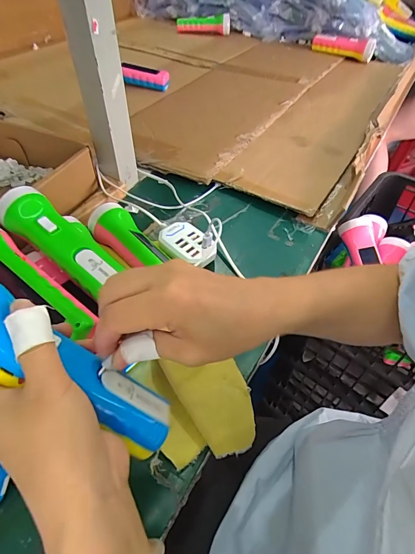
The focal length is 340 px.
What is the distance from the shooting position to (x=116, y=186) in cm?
49.0

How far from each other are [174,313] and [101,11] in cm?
36.4

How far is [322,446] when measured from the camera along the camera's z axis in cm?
35.3

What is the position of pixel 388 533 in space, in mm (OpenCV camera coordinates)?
(106, 150, 200)

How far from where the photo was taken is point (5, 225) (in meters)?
0.353

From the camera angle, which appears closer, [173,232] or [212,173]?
[173,232]

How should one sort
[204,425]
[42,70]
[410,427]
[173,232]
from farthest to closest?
[42,70], [173,232], [204,425], [410,427]

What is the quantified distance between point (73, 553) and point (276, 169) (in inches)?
21.12

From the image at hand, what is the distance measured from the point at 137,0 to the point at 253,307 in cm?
130.9

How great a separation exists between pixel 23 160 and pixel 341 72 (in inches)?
30.83

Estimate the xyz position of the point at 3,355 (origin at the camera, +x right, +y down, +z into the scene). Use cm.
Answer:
(-11.7, 4.5, 19.6)

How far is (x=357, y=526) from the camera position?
283mm

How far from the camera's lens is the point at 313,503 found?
317mm

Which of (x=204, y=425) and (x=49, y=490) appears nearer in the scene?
(x=49, y=490)

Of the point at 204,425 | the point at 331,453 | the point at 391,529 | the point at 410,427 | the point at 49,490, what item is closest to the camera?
the point at 49,490

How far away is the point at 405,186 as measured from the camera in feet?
2.451

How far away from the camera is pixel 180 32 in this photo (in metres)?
1.048

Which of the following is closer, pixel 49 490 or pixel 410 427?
pixel 49 490

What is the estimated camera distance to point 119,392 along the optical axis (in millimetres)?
228

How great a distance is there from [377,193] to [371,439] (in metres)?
0.575

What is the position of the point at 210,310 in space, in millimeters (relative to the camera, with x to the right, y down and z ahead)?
(2, 19, 202)

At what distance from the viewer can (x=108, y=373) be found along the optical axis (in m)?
0.232

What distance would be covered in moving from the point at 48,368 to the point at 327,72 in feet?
3.161
